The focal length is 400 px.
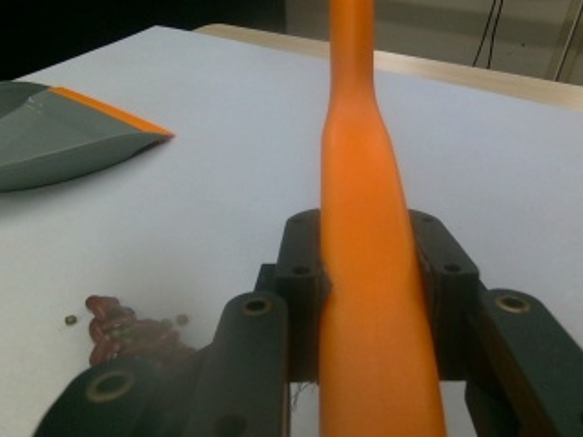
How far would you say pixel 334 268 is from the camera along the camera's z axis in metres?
0.084

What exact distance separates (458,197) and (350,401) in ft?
0.661

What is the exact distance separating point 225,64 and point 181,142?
159mm

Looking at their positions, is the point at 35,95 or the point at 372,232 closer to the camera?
the point at 372,232

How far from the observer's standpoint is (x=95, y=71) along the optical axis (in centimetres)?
45.6

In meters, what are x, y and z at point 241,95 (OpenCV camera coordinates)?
(-0.046, -0.116, 0.377)

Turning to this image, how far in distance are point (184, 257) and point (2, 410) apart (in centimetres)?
9.8

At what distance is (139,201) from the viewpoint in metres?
0.268

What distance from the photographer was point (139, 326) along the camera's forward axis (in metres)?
0.190

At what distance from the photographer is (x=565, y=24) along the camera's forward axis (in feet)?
3.603

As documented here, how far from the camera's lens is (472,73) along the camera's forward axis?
16.36 inches

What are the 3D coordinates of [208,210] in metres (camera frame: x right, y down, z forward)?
(-0.051, -0.005, 0.254)

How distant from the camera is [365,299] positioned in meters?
0.077

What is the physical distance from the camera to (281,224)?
23.7cm

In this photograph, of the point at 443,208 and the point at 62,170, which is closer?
the point at 443,208

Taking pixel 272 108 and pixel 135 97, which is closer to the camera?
pixel 272 108

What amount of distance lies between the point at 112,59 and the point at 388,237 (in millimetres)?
497

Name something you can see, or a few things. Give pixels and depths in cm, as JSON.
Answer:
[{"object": "beans", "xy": [124, 328], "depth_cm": 18.9}, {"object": "dustpan", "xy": [20, 137], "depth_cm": 34.7}, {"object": "brush handle", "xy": [361, 182], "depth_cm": 9.4}]
